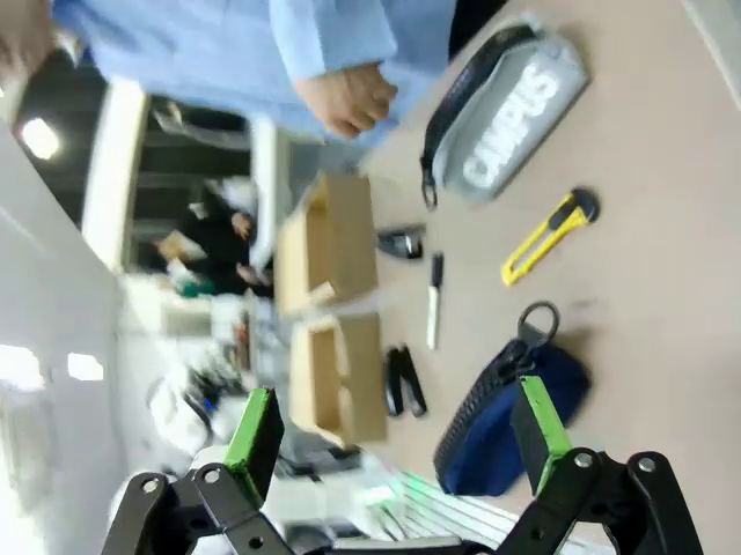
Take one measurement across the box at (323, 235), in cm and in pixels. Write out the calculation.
Actual size: about 25.1 cm
Endpoints: (320, 175), (327, 303)
Size in pixels = sqrt((327 - 320)^2 + (303 - 175)^2) = 128 px
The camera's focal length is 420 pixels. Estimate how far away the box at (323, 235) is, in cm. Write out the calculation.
Depth = focal length * actual size / size in pixels = 420 * 25.1 / 128 = 82.4 cm
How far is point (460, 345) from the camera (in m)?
0.534
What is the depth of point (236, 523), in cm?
7.9
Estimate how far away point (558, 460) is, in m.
0.094
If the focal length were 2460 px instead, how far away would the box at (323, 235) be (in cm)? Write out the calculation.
Depth = focal length * actual size / size in pixels = 2460 * 25.1 / 128 = 482.4 cm
